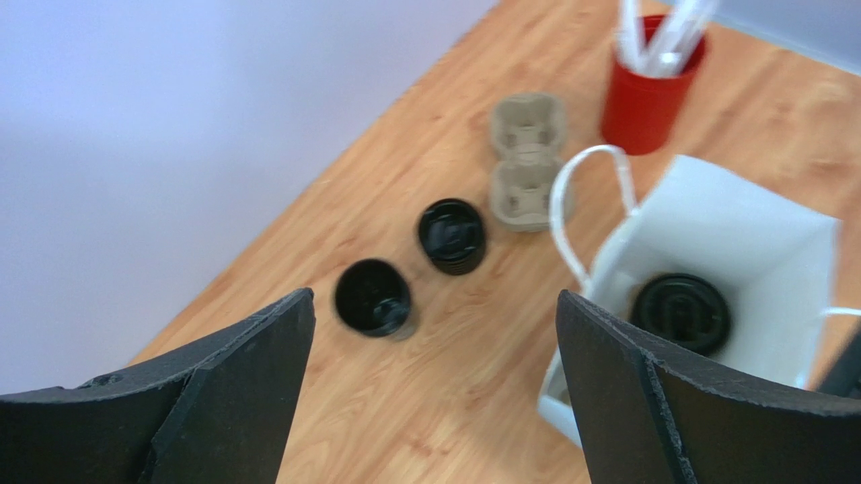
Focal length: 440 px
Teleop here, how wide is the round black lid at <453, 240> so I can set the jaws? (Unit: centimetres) 8.2 cm
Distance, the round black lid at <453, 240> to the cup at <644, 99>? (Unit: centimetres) 29.3 cm
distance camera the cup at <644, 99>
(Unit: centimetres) 53.1 cm
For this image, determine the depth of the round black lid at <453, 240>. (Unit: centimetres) 57.5 cm
